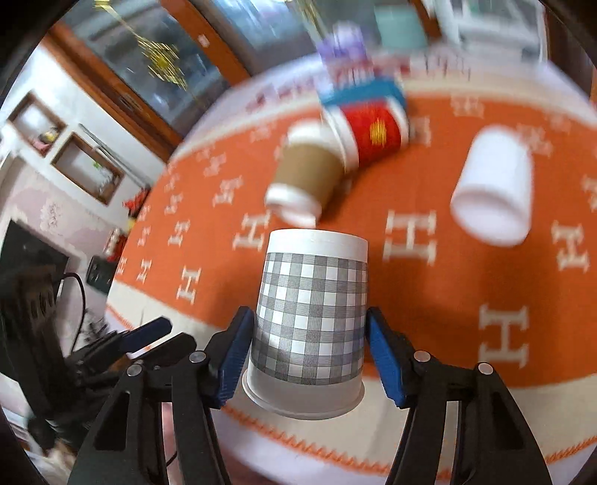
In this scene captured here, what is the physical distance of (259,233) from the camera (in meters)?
0.242

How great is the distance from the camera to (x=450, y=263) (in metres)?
0.147

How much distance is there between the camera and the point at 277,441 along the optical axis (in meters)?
0.140

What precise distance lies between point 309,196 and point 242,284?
0.363ft

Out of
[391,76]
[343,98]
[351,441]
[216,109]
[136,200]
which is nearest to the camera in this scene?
[351,441]

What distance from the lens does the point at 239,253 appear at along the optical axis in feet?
0.797

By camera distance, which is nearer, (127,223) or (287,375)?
(287,375)

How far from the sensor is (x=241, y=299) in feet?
0.707

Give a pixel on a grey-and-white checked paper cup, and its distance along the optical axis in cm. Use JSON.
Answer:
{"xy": [310, 317], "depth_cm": 8.4}

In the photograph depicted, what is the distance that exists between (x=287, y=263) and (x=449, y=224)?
142mm

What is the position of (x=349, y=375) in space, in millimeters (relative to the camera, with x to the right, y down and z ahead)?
(18, 51, 87)

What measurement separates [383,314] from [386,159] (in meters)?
0.156

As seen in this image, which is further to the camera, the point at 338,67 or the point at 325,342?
the point at 338,67

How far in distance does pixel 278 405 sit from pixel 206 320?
0.580ft

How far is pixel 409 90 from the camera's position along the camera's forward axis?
9.90 inches

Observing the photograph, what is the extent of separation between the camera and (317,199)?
187 mm

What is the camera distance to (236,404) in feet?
0.555

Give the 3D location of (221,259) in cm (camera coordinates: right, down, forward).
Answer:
(-10.1, 0.4, 25.3)
